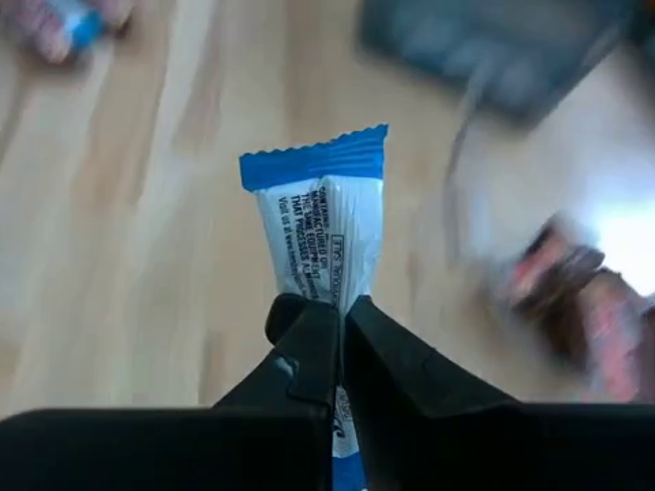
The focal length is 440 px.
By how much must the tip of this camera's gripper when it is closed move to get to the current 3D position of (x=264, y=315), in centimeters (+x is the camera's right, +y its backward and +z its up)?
(-4.0, -13.6, -2.1)

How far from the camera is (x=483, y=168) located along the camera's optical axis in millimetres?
346

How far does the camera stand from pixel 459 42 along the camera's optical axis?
36.0cm

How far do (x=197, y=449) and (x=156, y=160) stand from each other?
0.282 meters

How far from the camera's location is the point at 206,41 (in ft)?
1.192

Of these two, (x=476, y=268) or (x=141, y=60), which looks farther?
(x=141, y=60)

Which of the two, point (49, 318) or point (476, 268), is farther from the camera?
point (476, 268)

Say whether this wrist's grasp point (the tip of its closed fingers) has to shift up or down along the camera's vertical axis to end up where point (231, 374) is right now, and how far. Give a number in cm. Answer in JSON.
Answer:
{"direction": "down", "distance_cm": 4.8}

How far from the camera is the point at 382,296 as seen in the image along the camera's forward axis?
26.8 centimetres

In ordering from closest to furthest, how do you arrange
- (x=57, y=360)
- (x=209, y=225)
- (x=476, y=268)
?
(x=57, y=360)
(x=209, y=225)
(x=476, y=268)

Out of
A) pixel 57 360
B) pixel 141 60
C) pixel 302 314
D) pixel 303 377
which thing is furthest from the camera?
pixel 141 60

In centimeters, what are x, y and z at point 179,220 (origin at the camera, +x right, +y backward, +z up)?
(-9.0, -26.7, 1.5)

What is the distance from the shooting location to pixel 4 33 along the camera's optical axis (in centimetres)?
32.2

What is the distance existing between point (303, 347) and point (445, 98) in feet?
1.163

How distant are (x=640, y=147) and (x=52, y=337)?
0.469m

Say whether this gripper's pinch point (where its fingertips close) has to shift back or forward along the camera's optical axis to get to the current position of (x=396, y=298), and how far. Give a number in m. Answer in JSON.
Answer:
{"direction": "forward", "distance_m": 0.159}

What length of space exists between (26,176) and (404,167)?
0.250m

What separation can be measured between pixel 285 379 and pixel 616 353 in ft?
0.746

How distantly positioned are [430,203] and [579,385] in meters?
0.142

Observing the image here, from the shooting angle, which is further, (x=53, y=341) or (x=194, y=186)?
(x=194, y=186)

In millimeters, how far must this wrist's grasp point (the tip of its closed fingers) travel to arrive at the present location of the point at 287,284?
18

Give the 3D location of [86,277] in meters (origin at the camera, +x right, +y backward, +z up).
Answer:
(-0.132, -0.236, -0.017)

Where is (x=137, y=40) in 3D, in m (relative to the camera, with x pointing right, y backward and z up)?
(-0.153, -0.347, 0.165)

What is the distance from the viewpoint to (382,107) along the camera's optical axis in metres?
0.361

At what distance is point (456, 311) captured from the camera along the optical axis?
0.272m

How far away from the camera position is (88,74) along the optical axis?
317 mm

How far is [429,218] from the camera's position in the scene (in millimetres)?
307
